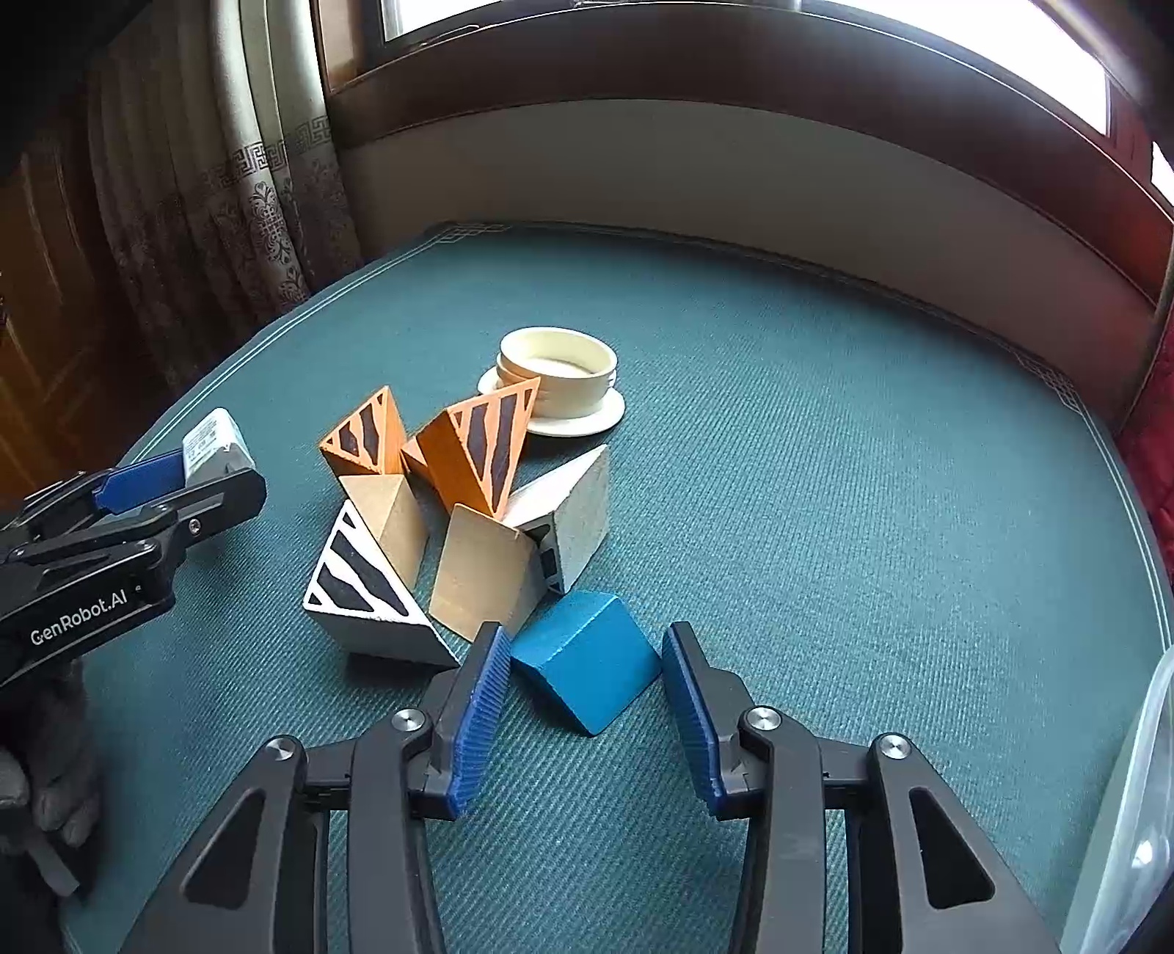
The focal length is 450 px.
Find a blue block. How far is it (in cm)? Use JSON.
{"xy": [579, 660], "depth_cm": 11.0}
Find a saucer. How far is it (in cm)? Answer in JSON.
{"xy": [576, 427], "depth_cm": 18.1}
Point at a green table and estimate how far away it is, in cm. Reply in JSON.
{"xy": [843, 456], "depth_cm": 17.9}
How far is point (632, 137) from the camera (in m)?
0.33
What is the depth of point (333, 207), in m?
0.48
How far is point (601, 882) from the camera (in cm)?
8.7
